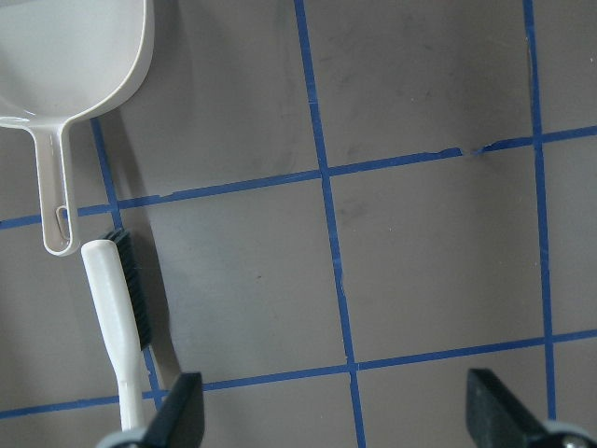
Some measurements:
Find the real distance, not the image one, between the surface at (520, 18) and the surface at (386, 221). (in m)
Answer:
Best guess: 0.256 meters.
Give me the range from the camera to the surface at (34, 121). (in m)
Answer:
Depth: 0.439 meters.
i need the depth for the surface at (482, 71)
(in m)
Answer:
About 0.462 meters.
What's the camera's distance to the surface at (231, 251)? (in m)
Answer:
Somewhere near 0.504 meters.
